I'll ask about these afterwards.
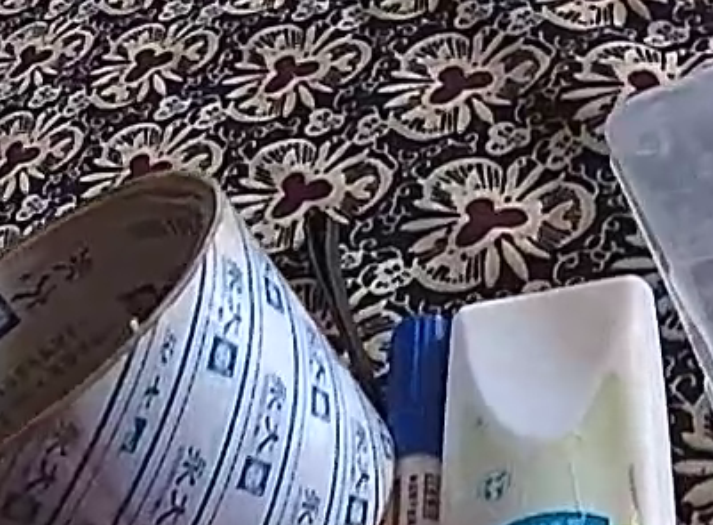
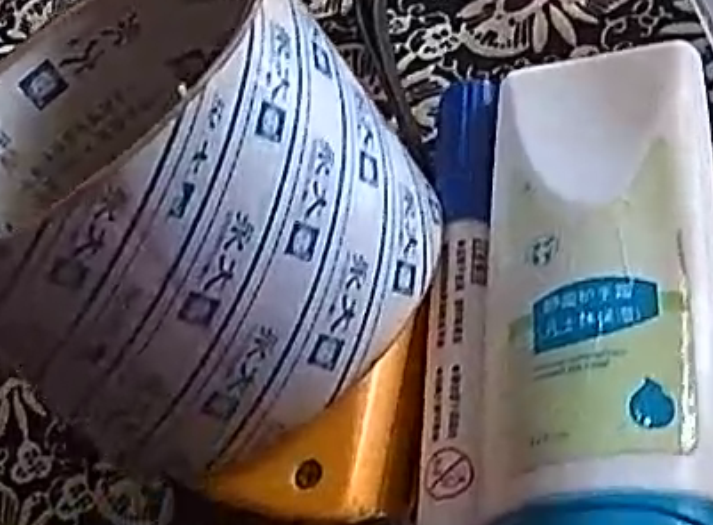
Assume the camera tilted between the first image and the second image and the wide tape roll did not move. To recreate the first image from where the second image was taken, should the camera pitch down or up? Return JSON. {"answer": "up"}
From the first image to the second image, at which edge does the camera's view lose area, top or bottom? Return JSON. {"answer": "top"}
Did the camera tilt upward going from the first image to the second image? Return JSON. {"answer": "no"}
